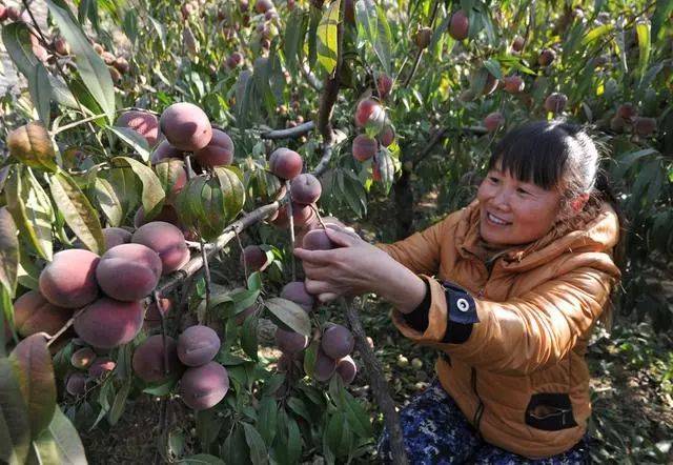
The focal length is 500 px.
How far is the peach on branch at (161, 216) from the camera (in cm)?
94.2
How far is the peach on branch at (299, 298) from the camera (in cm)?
102.3
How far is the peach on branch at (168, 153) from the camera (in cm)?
95.9
